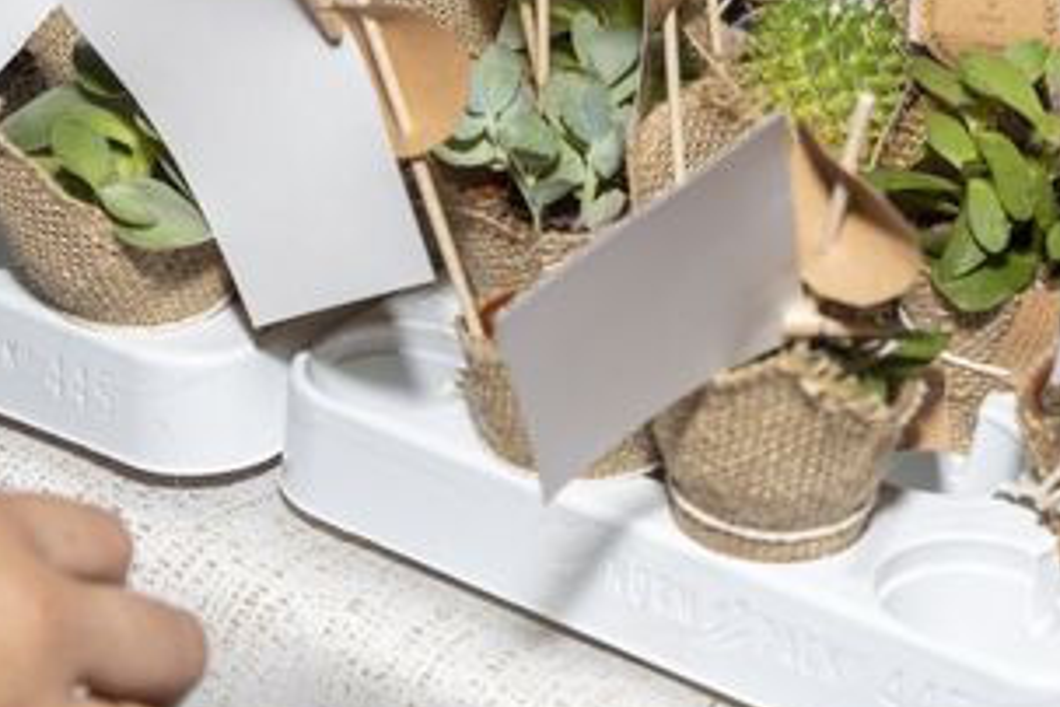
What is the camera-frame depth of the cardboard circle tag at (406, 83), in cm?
78.7
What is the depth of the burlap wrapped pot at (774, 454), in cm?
71.7
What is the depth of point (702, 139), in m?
0.820
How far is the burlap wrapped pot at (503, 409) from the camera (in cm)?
77.3
